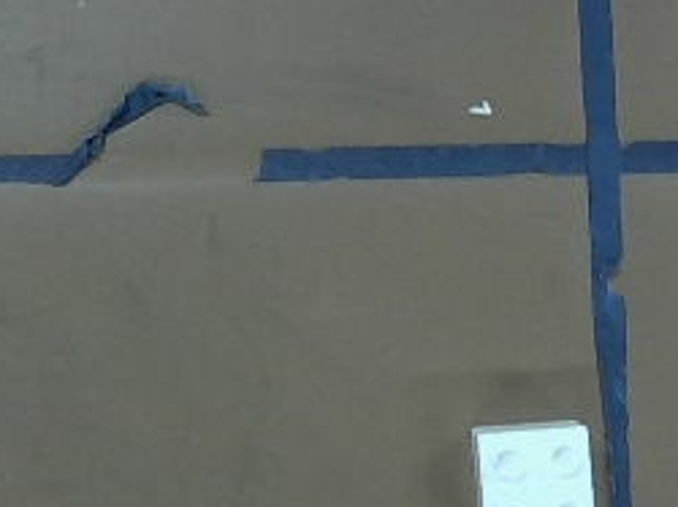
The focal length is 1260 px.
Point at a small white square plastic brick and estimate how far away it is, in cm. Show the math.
Position in the image: (532, 467)
Endpoints: (479, 488), (593, 478)
Size in pixels = √((593 − 479)² + (488 − 478)²) = 114 px
Real size ≈ 3.2 cm
Distance = focal length × real size ÷ size in pixels = 1260 × 3.2 ÷ 114 = 35.4 cm
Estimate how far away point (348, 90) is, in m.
0.382
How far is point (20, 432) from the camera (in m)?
0.375
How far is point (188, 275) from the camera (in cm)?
37.8
